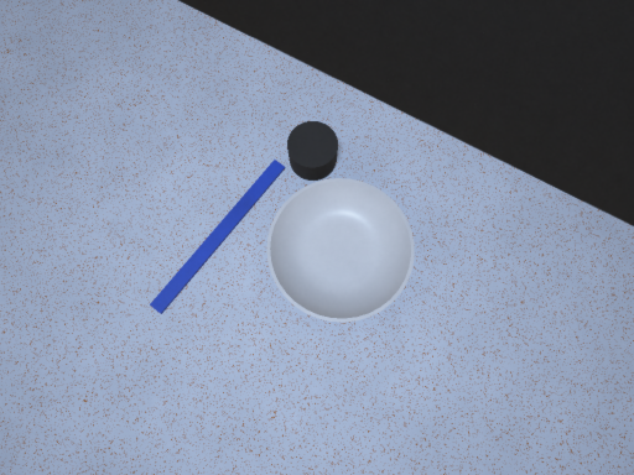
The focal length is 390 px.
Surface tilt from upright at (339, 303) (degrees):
53 degrees
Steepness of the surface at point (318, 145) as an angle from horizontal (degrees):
0 degrees
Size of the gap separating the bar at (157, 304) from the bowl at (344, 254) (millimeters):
36mm
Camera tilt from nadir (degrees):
14 degrees
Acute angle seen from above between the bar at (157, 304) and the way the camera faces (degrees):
39 degrees
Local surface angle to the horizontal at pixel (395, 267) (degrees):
43 degrees
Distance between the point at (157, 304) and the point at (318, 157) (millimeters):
195mm
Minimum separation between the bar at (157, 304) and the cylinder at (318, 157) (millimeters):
6mm
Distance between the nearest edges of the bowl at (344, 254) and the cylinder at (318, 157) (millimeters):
11mm
